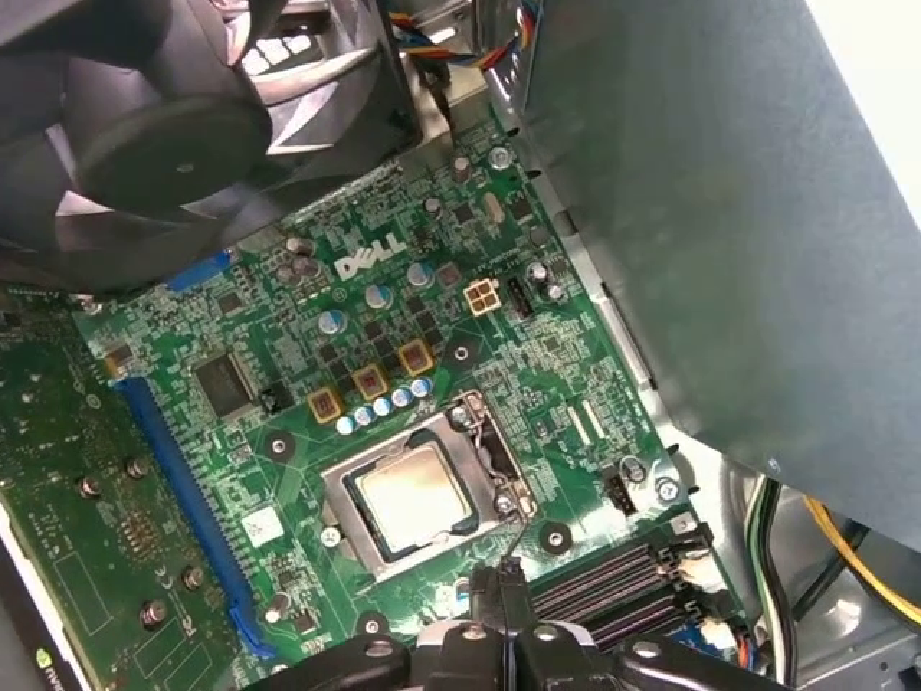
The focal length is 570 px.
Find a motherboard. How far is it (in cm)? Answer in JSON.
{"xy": [274, 452], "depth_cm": 21.1}
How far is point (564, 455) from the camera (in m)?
0.207
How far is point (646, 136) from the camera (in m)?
0.117
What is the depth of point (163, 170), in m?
0.108
